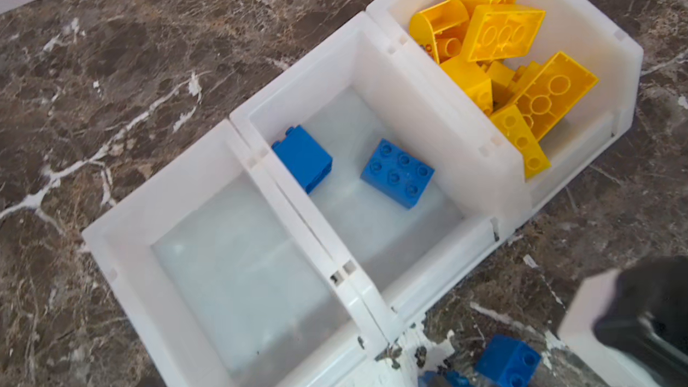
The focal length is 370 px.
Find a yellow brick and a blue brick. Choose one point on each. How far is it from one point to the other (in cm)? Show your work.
Yellow brick: pixel (508, 121), depth ≈ 25.7 cm
Blue brick: pixel (508, 362), depth ≈ 24.2 cm
Difference across the image ≈ 15.2 cm
Depth difference = 25.7 - 24.2 = 1.5 cm
Straight-line distance = √(difference across the image² + depth difference²) = √(15.2² + 1.5²) = 15.3 cm
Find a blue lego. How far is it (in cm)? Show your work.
Position in the image: (395, 173)
Edges: (370, 157), (423, 191)
Size in the image = √((423 - 370)² + (191 - 157)²) = 63 px
Physical size ≈ 4.7 cm
Depth = focal length × physical size / size in the image = 370 × 4.7 / 63 = 27.6 cm
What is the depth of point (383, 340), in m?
0.251
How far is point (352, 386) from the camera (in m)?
0.280
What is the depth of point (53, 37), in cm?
37.0
